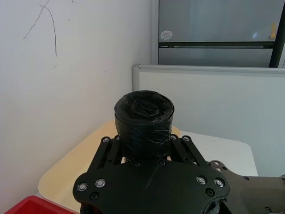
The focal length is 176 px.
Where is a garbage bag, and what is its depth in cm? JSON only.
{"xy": [143, 120], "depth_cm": 13.4}
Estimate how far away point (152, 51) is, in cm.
99.4
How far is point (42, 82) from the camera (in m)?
0.406
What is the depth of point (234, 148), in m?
0.623
